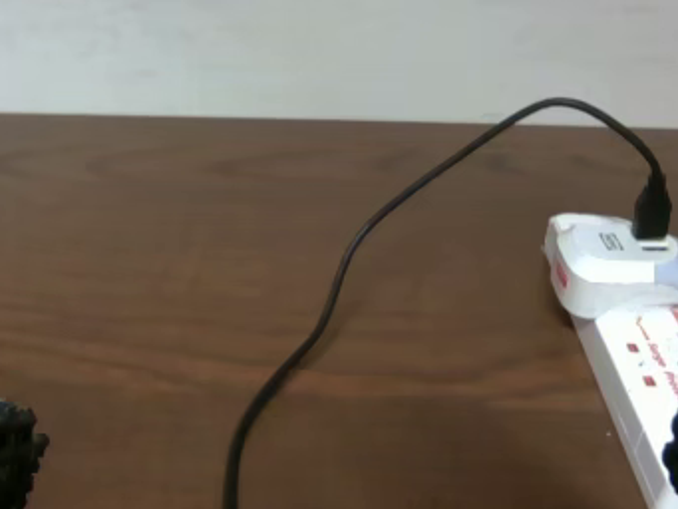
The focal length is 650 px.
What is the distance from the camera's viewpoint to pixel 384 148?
0.566 metres

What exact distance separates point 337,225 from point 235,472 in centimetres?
21.1

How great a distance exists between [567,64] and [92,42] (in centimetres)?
43.6

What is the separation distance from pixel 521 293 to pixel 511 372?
0.233 ft

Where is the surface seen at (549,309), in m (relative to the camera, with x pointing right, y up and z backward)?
(0.124, -0.032, -0.384)

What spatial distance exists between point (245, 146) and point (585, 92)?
1.039ft

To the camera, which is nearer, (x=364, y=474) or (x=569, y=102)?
(x=364, y=474)

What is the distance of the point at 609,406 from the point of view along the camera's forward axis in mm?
318

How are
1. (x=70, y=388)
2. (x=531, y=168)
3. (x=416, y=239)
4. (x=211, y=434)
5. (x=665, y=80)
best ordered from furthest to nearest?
(x=665, y=80) > (x=531, y=168) > (x=416, y=239) > (x=70, y=388) > (x=211, y=434)

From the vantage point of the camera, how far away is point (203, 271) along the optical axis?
0.412 m

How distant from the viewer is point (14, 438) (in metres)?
0.090

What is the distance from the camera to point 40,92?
61.2cm

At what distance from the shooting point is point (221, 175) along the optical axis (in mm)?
522

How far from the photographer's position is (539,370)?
1.120ft

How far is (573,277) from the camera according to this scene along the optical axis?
33.3 centimetres

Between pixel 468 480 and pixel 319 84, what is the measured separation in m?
0.408

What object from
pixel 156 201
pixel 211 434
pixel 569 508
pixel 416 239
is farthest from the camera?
pixel 156 201

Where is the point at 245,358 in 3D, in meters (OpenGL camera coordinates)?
(-0.050, -0.055, -0.349)

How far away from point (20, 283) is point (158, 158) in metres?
0.184

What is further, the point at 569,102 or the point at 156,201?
the point at 569,102

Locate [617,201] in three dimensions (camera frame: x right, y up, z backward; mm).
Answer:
(212, 40, -490)

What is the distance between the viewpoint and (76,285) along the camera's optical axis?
1.310 ft

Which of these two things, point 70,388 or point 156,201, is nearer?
point 70,388
